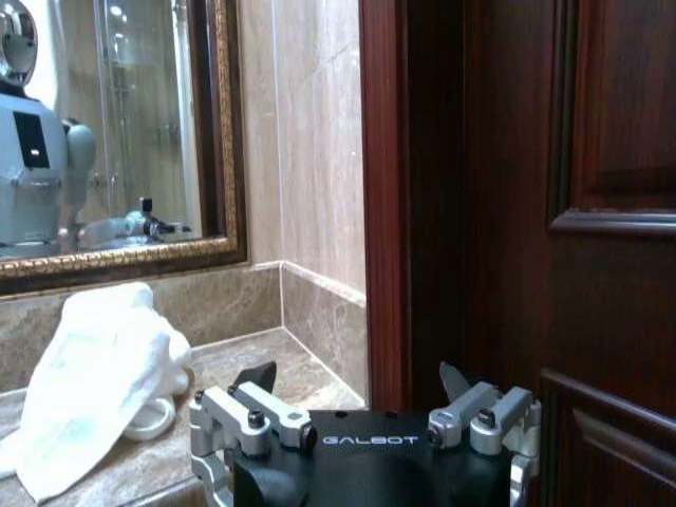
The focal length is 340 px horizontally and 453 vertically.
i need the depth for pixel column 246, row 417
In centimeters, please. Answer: That's 13.0 centimeters.
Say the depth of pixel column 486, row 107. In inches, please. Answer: Around 17.0 inches.
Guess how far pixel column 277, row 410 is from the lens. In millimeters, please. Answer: Somewhere near 134 millimeters.
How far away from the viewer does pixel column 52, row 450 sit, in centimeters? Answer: 41.2 centimeters, roughly.
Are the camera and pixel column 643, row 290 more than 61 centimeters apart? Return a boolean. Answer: False
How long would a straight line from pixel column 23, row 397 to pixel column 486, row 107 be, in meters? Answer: approx 0.796 meters
